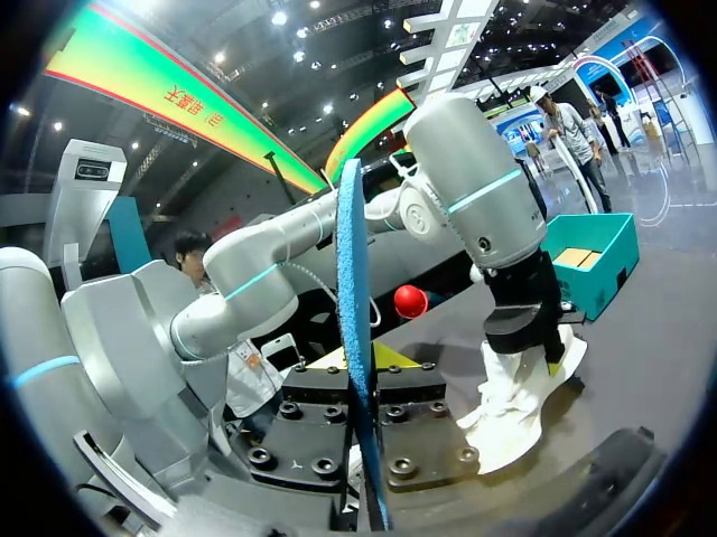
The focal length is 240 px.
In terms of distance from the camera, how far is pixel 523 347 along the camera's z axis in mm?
188

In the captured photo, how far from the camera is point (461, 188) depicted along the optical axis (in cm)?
21.5

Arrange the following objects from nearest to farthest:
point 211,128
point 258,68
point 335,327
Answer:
point 335,327, point 258,68, point 211,128

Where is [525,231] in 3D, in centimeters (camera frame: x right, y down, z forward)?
(16.2, -2.7, 19.2)

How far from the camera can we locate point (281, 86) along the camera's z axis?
4417mm

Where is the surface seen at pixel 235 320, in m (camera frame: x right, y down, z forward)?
(-0.213, 0.106, 0.355)

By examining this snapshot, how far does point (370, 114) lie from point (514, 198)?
7333 millimetres

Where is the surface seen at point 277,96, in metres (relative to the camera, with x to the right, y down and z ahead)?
(-2.083, -4.018, 4.632)

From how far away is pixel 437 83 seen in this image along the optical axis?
5.836 metres

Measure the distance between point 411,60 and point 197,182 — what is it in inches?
282.30

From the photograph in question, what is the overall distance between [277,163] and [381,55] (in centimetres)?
432.9

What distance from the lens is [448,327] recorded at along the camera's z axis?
0.783 meters

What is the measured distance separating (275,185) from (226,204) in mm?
1696

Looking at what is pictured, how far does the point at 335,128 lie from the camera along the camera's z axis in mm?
6534

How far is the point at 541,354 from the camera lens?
0.198 m

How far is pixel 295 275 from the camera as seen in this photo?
271.8cm

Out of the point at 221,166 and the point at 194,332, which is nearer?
the point at 194,332

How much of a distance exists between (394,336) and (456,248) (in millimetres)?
1860

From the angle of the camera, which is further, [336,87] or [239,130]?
[336,87]

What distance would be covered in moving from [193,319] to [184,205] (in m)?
7.949

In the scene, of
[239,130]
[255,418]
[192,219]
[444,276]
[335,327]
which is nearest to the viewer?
[255,418]

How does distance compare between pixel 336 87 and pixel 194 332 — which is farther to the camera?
pixel 336 87

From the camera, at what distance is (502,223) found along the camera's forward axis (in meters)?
0.200
